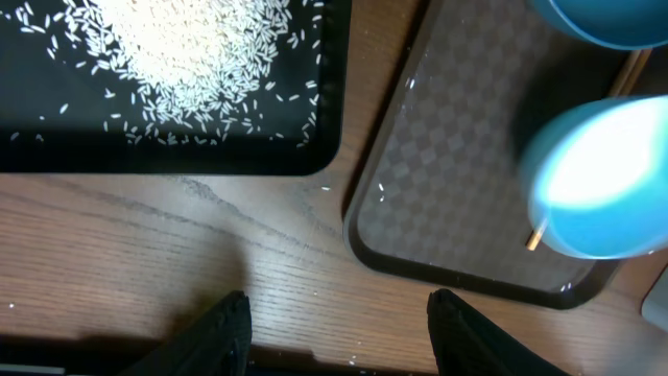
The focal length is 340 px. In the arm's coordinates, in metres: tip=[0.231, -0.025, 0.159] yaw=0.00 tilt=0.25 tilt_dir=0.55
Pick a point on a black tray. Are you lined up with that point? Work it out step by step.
Black tray: pixel (45, 84)
Where the gripper would land: (290, 174)
Offset right in the picture ≈ -0.144 m
Offset up in the picture ≈ 0.055 m
Picture right, in the arm's axes = (cos(yaw), sin(yaw)) = (cos(0.00), sin(0.00)) = (1.000, 0.000)
Picture up, in the arm's axes = (-sin(yaw), cos(yaw)) = (0.000, 1.000)
Move = offset right × picture right + offset up × picture up = -0.144 × (1.000, 0.000) + 0.055 × (0.000, 1.000) = (-0.144, 0.055) m
Goal = tip + move = (0.231, -0.025) + (-0.144, 0.055) = (0.087, 0.030) m
Distance to move = √((-0.144)² + 0.055²) = 0.154 m
Lined up (within 0.02 m)? 0.154 ≥ 0.02, so no
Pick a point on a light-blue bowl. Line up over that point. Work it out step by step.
Light-blue bowl: pixel (595, 160)
Where the gripper would land: (290, 174)
Offset right in the picture ≈ 0.234 m
Offset up in the picture ≈ 0.002 m
Picture right, in the arm's axes = (cos(yaw), sin(yaw)) = (cos(0.00), sin(0.00)) = (1.000, 0.000)
Picture up, in the arm's axes = (-sin(yaw), cos(yaw)) = (0.000, 1.000)
Move = offset right × picture right + offset up × picture up = 0.234 × (1.000, 0.000) + 0.002 × (0.000, 1.000) = (0.234, 0.002) m
Goal = tip + move = (0.231, -0.025) + (0.234, 0.002) = (0.465, -0.023) m
Distance to move = √(0.234² + 0.002²) = 0.234 m
Lined up to begin with (within 0.02 m)? 0.234 ≥ 0.02, so no
